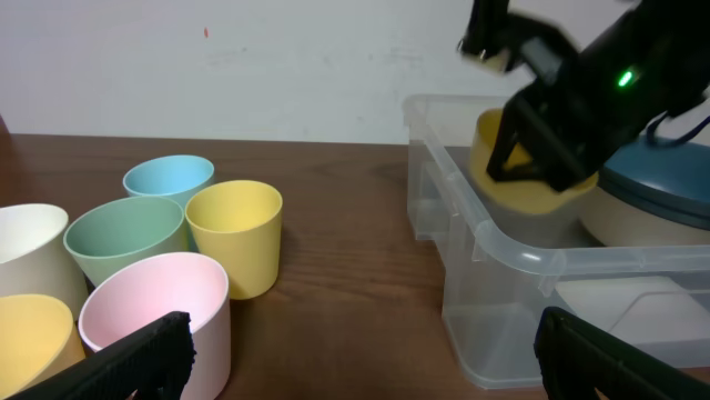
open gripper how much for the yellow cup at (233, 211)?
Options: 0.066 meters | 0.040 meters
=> 0.066 meters
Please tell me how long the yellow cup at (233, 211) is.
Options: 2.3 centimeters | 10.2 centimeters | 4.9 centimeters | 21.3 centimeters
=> 10.2 centimeters
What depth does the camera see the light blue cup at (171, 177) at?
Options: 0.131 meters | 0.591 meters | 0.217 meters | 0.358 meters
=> 0.358 meters
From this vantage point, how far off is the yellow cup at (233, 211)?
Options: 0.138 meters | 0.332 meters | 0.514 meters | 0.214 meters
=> 0.332 meters
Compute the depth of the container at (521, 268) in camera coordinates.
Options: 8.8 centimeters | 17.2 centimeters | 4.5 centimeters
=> 17.2 centimeters
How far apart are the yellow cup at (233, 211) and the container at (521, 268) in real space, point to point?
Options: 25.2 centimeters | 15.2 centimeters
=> 25.2 centimeters
